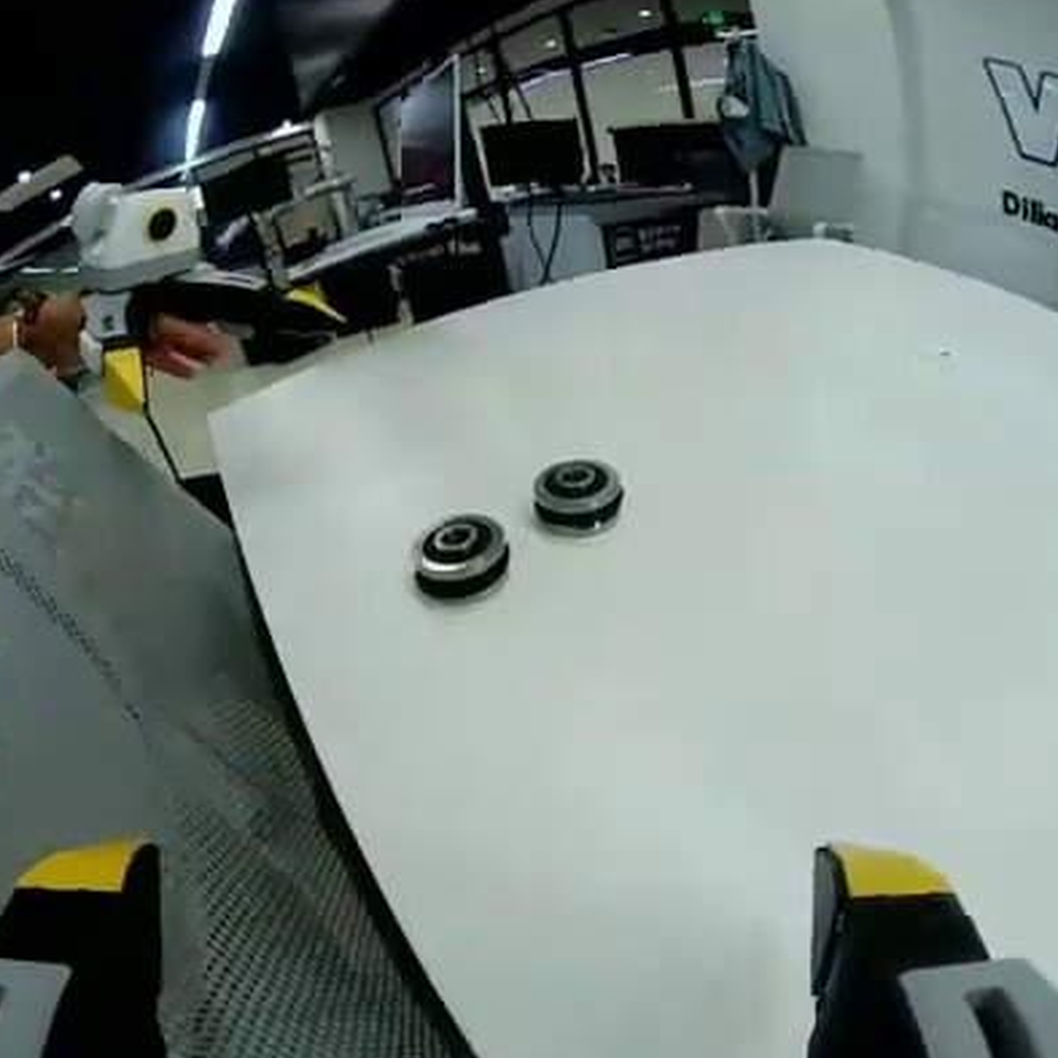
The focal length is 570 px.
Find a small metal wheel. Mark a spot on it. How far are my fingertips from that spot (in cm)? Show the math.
Where the fingertips would meet: at (487, 845), depth ≈ 12.5 cm
Small metal wheel: at (464, 550), depth ≈ 25.1 cm
Ahead = object depth - fingertip depth = 25.1 - 12.5 = 12.6 cm
Right of the fingertips ≈ -0.7 cm
Down from the fingertips ≈ -7.7 cm
Straight-line distance = sqrt(ahead^2 + right^2 + down^2) = sqrt(12.6^2 + (-0.7)^2 + (-7.7)^2) = 14.8 cm
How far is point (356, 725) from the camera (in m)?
0.21
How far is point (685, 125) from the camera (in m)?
2.30
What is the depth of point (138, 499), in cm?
27.9
